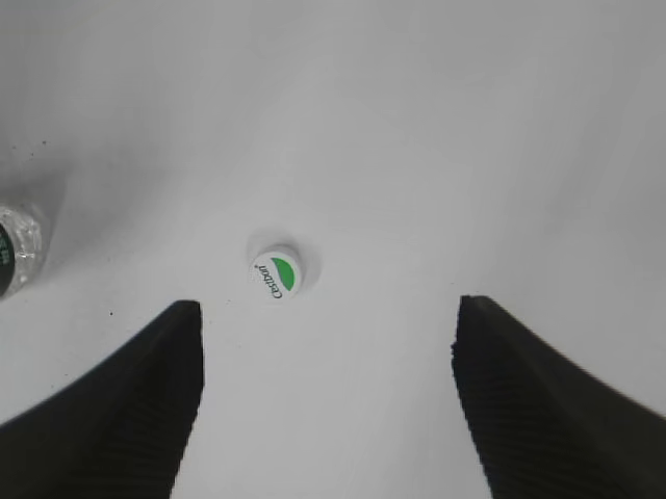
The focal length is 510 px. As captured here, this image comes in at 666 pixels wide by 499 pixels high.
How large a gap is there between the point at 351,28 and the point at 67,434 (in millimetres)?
251

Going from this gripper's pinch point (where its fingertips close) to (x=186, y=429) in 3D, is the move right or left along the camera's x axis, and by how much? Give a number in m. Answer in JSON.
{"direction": "left", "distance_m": 0.030}

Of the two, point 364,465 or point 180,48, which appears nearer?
point 180,48

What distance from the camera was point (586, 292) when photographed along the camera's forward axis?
29.0cm

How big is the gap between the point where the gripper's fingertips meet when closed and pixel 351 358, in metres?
0.193

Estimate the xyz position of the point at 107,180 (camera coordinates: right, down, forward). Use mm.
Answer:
(-132, -29, 299)

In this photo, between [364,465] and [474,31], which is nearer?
[474,31]

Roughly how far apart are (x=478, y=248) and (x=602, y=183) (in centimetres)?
7.4

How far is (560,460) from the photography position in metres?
0.072

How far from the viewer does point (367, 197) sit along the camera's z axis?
29.0 centimetres

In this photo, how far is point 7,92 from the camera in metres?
0.295

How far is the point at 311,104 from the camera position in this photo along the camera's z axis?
0.284 m

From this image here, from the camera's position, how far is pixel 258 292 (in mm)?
300

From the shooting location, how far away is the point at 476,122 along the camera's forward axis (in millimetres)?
279

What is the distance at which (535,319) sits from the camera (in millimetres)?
295

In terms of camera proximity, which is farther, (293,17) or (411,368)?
(411,368)

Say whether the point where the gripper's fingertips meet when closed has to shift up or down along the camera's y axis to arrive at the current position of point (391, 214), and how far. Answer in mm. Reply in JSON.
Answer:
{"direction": "up", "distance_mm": 34}

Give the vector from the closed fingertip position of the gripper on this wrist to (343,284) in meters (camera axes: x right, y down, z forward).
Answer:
(0.006, 0.006, 0.179)

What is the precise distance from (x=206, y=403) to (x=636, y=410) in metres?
0.284

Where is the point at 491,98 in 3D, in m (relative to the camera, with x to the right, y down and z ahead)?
(0.084, -0.071, 0.276)

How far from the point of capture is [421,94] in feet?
0.915

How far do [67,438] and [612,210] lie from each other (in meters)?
0.287

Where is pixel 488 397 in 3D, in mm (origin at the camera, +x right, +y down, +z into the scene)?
(30, 33, 100)

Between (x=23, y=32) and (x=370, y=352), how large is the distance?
10.64 inches

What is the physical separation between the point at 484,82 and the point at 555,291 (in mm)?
124
